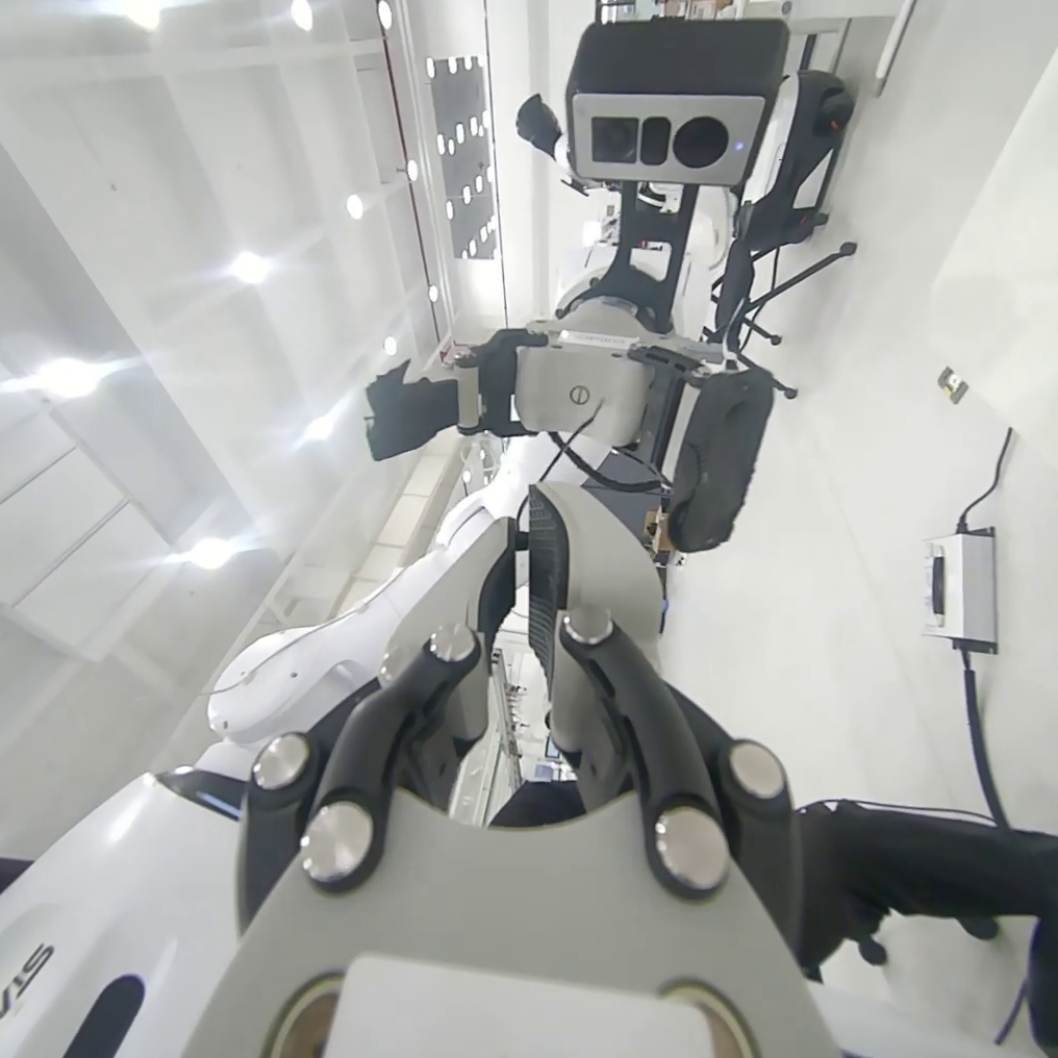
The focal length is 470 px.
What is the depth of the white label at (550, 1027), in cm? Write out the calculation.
True size: about 3.6 cm
Endpoints: (333, 1027), (707, 1027)
Size in the image = 707 - 333 = 374 px
Distance = focal length * true size / size in the image = 470 * 3.6 / 374 = 4.5 cm
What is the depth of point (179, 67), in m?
3.441
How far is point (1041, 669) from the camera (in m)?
0.931
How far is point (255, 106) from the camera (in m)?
3.957
